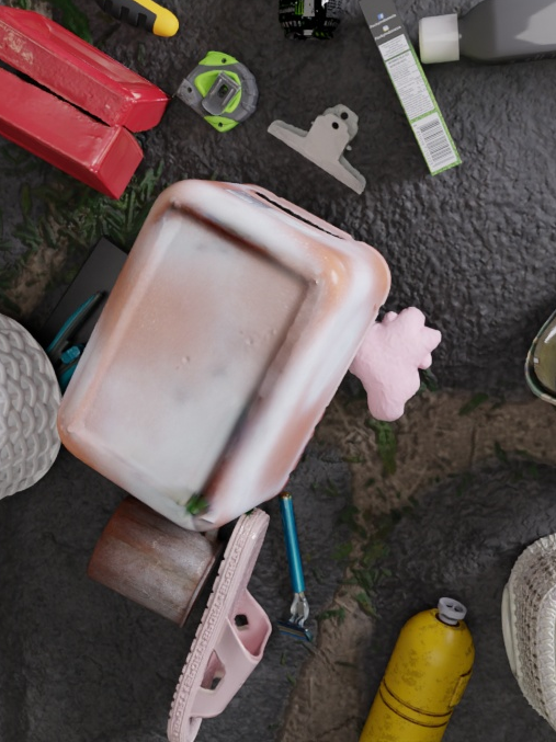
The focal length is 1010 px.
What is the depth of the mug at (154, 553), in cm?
95.0
